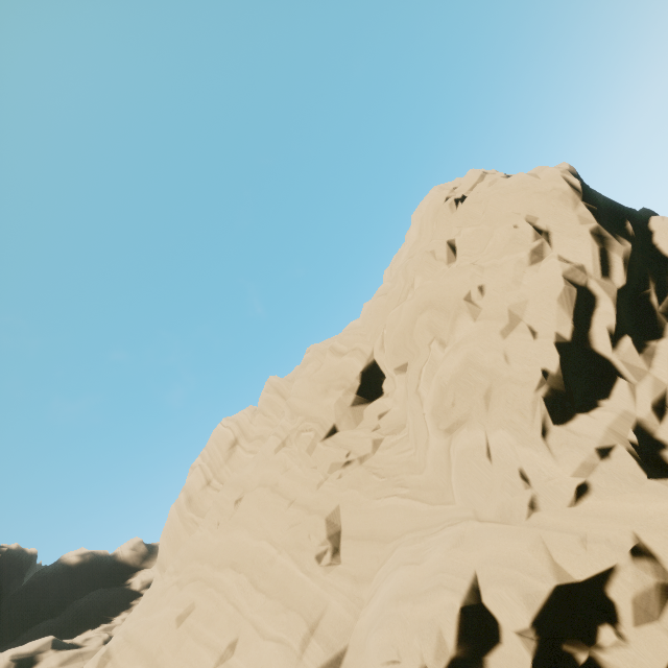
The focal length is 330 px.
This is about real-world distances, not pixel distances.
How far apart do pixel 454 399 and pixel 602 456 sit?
406cm

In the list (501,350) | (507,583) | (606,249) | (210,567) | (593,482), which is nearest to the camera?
(507,583)

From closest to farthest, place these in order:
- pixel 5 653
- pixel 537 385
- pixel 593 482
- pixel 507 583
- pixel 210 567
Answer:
pixel 507 583 → pixel 593 482 → pixel 537 385 → pixel 210 567 → pixel 5 653

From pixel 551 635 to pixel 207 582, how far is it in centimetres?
1312

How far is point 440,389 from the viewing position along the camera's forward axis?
11.9 m

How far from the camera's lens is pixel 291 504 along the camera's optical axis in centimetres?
1620

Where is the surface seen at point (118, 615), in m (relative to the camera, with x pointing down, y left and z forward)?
(49.79, 38.15, 59.12)

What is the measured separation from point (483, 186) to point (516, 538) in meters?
16.0

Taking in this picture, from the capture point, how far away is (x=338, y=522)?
1432 cm

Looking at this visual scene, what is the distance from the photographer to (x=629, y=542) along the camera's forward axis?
7.29 meters

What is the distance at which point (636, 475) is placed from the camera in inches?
323

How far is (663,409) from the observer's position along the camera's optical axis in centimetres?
946

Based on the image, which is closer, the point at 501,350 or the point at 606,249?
the point at 501,350

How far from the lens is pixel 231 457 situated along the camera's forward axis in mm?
24891

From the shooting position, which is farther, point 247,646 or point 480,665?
point 247,646

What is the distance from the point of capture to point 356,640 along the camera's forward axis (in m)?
9.91

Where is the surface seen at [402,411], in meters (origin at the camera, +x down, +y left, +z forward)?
(3.83, -3.37, 16.47)

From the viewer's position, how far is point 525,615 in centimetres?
711

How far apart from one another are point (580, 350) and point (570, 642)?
25.0 ft

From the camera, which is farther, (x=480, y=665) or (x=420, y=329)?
(x=420, y=329)

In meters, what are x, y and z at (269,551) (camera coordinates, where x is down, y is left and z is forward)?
(9.14, 2.70, 14.03)

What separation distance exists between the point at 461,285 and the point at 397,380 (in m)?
6.01

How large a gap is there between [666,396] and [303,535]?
13.5m
